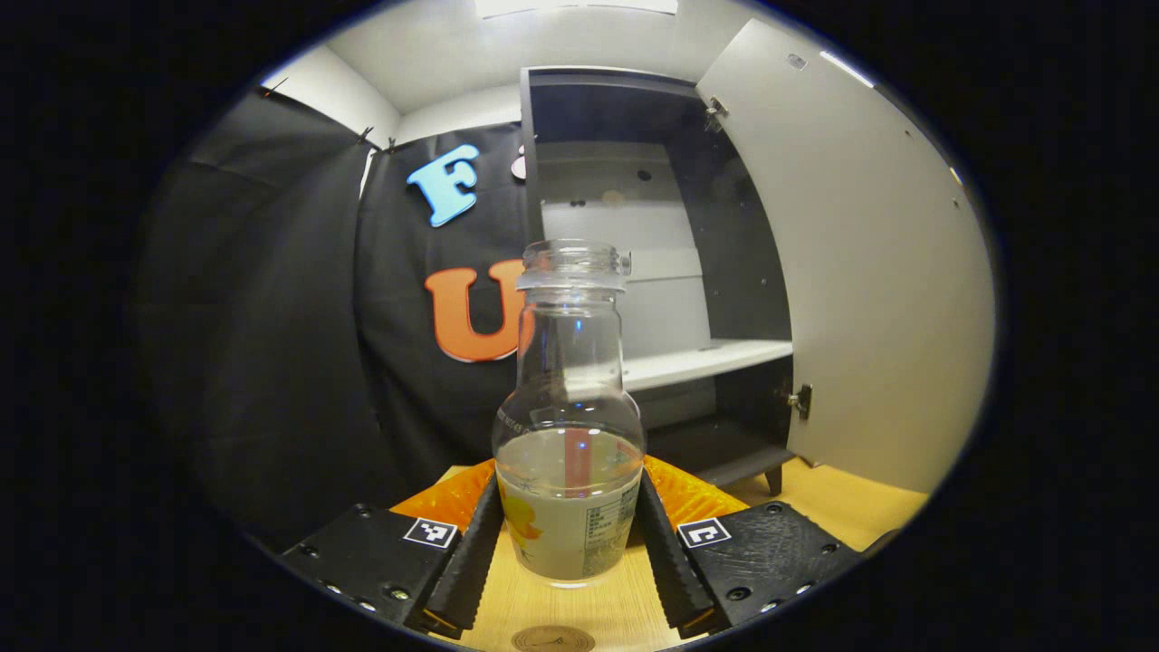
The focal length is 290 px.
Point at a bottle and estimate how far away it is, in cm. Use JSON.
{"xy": [569, 431], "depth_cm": 9.4}
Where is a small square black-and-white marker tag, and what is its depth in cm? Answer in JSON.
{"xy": [702, 532], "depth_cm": 6.2}
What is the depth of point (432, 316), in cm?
69.9
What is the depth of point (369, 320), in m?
0.658
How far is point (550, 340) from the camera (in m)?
0.102
